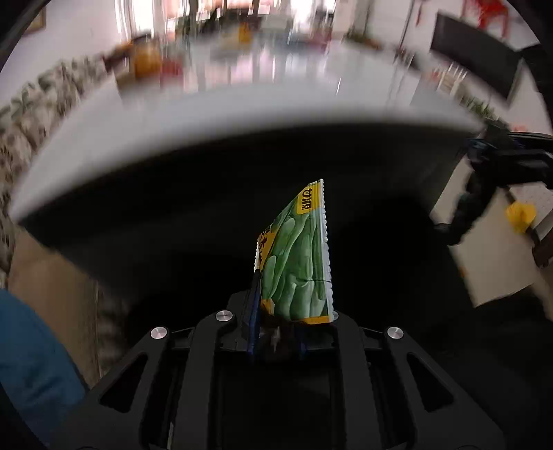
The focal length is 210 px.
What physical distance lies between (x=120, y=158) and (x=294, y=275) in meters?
0.128

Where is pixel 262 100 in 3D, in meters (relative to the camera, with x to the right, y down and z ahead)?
(-0.012, -0.092, 0.137)

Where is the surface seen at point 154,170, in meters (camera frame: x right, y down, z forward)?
(-0.080, -0.035, 0.117)

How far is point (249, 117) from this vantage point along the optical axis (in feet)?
0.406

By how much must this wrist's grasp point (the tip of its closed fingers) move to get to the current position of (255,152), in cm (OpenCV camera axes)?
(-1.5, -8.3, 0.4)

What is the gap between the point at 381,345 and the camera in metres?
0.063

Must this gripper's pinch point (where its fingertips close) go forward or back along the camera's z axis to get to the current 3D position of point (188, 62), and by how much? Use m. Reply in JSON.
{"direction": "forward", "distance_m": 0.099}

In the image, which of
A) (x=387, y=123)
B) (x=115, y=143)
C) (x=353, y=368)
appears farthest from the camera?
(x=387, y=123)

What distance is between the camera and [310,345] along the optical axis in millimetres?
63

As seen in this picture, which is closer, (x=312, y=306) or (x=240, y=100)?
(x=312, y=306)

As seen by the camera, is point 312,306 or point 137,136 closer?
point 312,306

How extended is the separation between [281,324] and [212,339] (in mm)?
28

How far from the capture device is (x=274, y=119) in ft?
0.416

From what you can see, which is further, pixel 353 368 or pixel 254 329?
pixel 254 329

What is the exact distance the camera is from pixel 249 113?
12.5cm

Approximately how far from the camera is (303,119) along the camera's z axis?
13.1 cm

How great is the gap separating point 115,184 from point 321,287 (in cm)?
14.1

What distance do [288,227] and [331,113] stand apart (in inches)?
4.01

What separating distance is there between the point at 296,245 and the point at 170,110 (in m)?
0.141

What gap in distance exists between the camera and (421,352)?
0.052 m

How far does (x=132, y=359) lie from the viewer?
0.157 ft

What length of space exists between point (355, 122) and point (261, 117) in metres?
0.071

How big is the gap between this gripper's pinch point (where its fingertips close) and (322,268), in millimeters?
67

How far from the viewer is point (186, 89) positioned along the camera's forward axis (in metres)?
0.157

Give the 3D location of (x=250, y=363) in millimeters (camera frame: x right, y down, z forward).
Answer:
(-10, 48, 63)

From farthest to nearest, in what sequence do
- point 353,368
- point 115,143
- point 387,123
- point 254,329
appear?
point 387,123 > point 115,143 > point 254,329 > point 353,368

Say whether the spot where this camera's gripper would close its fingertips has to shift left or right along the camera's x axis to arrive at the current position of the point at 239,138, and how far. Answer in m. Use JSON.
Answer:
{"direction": "left", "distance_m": 0.024}
